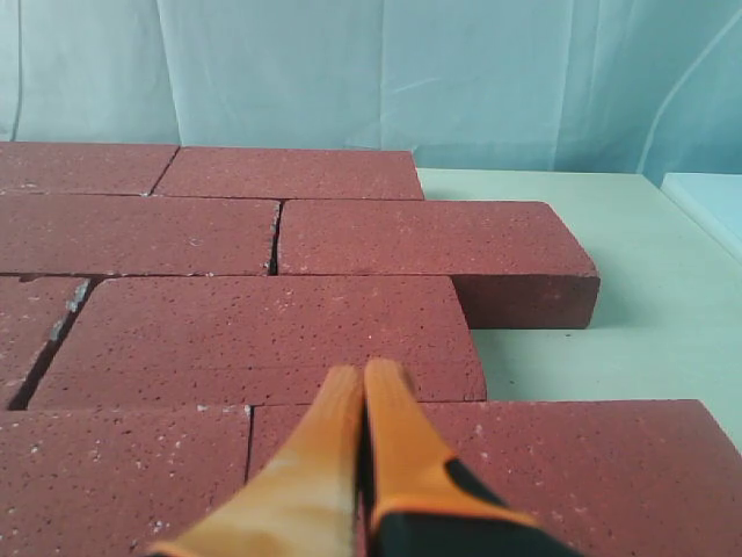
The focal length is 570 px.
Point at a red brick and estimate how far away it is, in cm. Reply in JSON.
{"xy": [202, 171], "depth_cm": 53.2}
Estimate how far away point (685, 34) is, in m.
0.66
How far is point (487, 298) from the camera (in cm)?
41.8
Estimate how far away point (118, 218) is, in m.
0.45
